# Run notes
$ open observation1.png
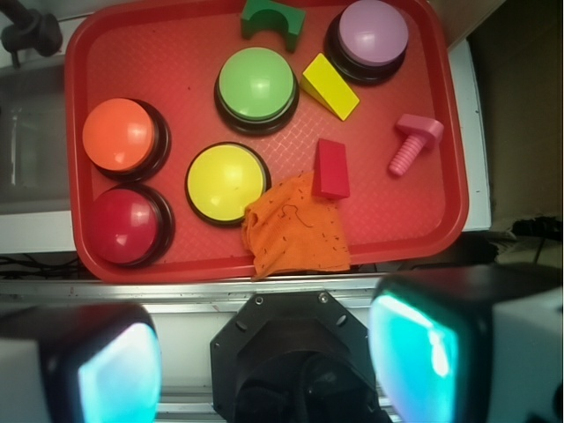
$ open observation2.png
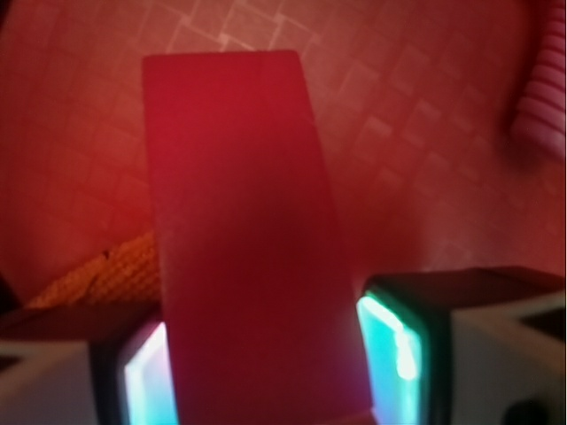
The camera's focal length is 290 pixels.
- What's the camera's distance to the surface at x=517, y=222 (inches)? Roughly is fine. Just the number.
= 3
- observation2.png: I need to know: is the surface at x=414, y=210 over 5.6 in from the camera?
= No
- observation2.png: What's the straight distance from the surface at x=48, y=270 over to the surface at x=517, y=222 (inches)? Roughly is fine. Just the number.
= 5
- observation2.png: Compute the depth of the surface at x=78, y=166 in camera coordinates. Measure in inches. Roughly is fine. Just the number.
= 3
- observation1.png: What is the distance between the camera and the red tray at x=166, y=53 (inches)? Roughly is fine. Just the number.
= 12
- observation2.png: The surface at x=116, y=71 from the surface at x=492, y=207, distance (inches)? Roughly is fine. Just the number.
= 4
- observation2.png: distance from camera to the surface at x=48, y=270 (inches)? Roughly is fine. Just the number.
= 3
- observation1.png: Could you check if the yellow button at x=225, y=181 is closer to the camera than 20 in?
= Yes
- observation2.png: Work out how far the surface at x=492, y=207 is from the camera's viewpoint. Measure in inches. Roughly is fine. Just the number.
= 3
